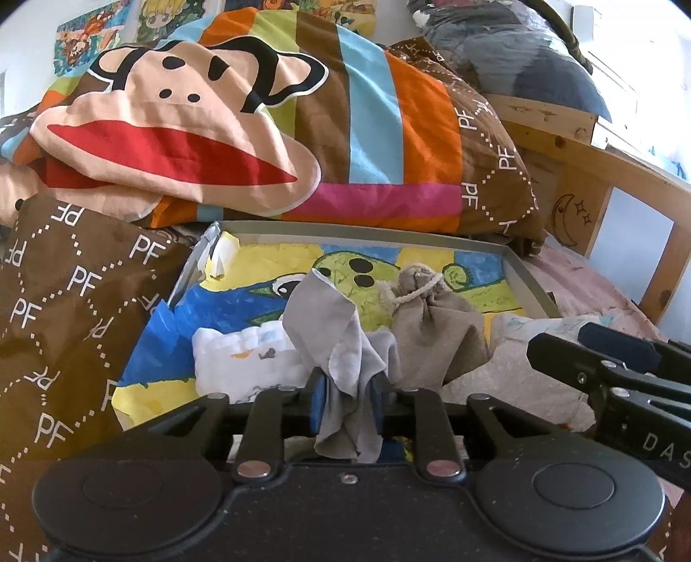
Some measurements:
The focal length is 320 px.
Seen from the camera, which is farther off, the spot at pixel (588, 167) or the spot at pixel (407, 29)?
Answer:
spot at pixel (407, 29)
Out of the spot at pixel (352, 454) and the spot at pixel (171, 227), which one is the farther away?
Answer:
spot at pixel (171, 227)
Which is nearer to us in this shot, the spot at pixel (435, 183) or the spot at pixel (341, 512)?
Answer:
spot at pixel (341, 512)
